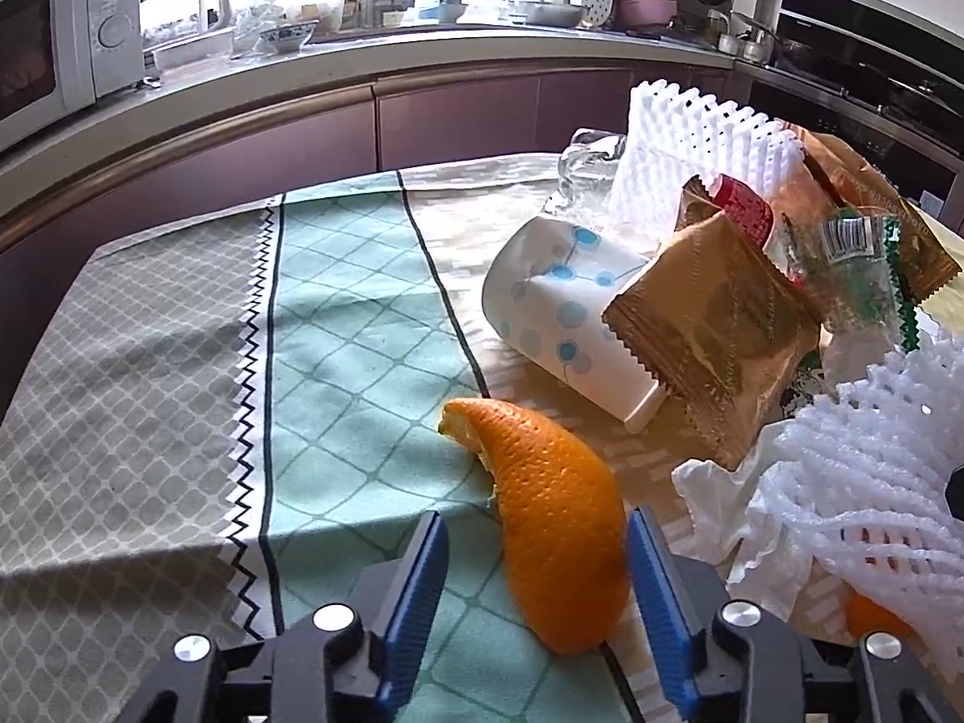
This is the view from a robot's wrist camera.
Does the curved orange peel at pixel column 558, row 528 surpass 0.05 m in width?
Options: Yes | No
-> No
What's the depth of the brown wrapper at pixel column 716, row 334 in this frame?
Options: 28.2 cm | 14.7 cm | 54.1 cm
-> 14.7 cm
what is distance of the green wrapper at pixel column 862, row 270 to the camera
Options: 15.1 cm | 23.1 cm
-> 15.1 cm
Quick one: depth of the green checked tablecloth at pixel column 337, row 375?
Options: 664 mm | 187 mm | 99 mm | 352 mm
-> 187 mm
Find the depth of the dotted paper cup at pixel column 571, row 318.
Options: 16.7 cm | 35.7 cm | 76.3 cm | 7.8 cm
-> 16.7 cm
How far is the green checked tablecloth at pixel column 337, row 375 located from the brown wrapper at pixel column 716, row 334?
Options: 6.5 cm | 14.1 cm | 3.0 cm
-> 14.1 cm
